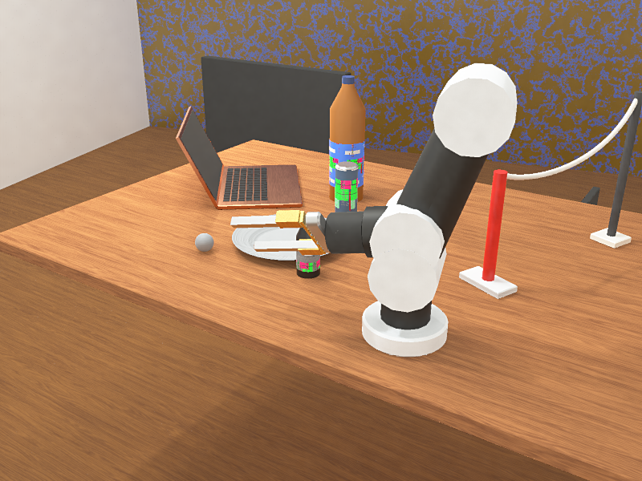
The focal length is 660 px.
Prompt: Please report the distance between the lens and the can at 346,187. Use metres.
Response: 1.55

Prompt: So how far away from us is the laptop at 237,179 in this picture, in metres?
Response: 1.82

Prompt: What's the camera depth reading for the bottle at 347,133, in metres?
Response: 1.62

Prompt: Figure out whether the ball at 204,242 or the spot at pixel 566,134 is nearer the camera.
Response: ball at 204,242

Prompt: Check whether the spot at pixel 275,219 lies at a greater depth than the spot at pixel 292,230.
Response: nope

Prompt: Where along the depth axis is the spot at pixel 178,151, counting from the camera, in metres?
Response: 4.81

